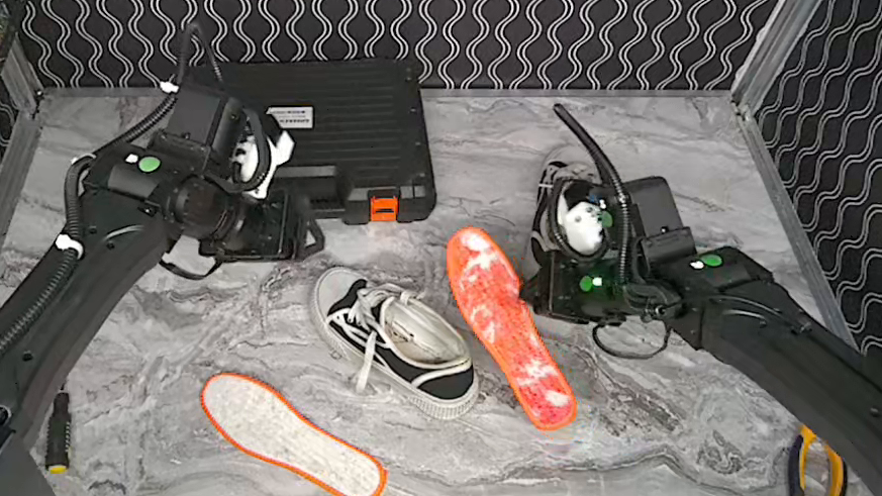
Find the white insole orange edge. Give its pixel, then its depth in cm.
(254, 414), 89.1 cm
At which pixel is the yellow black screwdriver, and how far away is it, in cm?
(59, 412), 88.4 cm
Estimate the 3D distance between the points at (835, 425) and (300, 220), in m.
0.45
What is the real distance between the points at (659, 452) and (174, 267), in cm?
60.8
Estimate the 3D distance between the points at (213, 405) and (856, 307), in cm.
84.5
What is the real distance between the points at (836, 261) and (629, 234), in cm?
56.2
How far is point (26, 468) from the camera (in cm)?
44.2
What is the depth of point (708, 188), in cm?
112.2
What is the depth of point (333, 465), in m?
0.85
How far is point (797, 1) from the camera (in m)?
1.09
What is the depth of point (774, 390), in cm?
54.3
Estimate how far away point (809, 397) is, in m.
0.60
